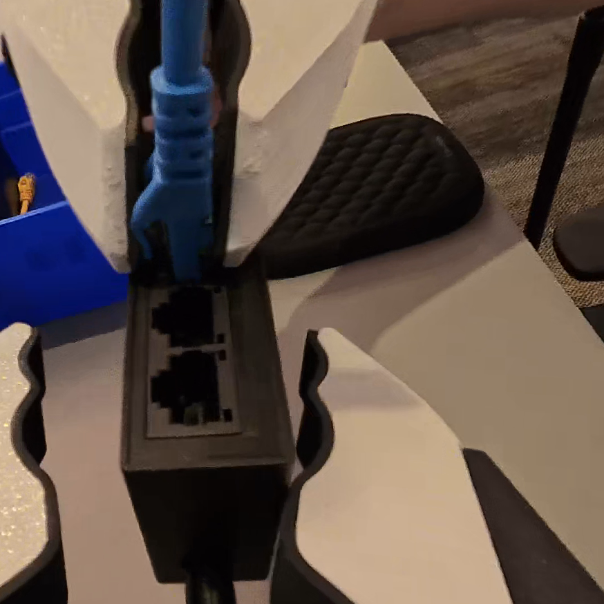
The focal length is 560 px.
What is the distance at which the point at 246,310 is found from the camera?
95 millimetres

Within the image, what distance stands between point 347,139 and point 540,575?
1.319ft

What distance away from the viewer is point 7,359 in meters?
0.10

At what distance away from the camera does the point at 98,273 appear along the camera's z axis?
0.36 metres

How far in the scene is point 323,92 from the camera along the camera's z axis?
10.1 centimetres

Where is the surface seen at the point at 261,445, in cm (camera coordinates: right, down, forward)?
(-0.6, 2.1, 7.9)

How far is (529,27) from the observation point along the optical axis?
1.89 meters

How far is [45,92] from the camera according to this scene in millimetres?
92

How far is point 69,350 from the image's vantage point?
0.37m

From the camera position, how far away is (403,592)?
69 millimetres

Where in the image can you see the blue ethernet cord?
[180,159]

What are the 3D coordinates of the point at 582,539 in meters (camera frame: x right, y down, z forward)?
(0.120, 0.109, 0.275)

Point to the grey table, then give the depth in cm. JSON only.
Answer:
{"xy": [518, 418], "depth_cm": 31.5}

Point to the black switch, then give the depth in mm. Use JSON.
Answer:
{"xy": [202, 454], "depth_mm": 77}

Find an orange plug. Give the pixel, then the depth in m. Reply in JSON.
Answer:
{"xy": [25, 192], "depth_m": 0.466}
